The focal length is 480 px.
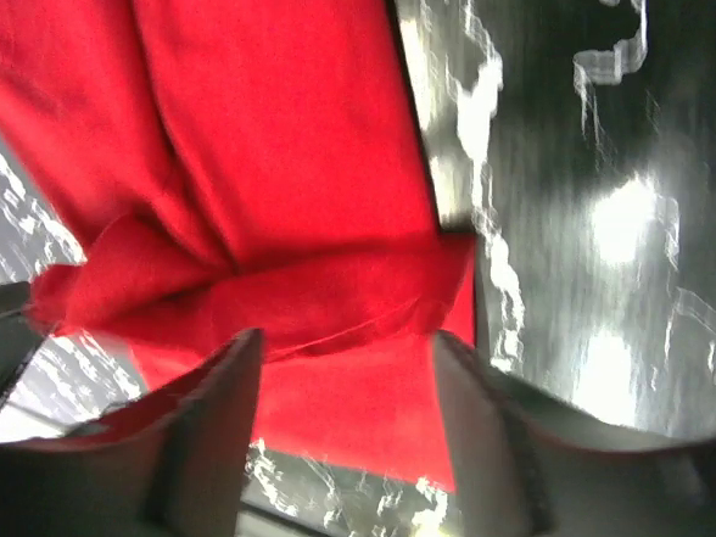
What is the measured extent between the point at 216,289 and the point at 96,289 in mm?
50

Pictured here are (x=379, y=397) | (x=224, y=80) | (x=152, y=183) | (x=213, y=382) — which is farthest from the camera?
(x=379, y=397)

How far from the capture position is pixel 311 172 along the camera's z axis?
180mm

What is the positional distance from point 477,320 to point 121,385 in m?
0.37

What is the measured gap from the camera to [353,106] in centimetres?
16.1

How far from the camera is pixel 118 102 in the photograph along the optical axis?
0.18m

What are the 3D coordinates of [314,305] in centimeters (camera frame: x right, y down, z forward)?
(-1.8, 1.5, 19.5)

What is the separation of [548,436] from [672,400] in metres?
0.15

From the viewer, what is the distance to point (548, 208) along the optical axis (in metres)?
0.16

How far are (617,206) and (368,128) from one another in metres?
0.08

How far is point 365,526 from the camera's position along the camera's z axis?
0.38 m

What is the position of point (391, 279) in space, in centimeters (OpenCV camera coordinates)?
(1.3, 0.4, 18.4)

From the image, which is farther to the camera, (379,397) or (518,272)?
(379,397)

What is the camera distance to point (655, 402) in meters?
0.19

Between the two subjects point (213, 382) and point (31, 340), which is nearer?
point (213, 382)

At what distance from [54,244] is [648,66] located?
352 mm

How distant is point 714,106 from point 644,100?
1.6 cm

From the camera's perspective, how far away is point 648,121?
13.2 cm

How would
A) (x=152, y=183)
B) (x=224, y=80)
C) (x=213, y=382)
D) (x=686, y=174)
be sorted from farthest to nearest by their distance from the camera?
(x=152, y=183)
(x=224, y=80)
(x=686, y=174)
(x=213, y=382)

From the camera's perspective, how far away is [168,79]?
174mm

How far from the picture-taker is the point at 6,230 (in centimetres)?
34.7

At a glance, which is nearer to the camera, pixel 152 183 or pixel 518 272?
pixel 518 272

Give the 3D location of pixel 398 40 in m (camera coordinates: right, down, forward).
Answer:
(0.013, -0.070, 0.148)
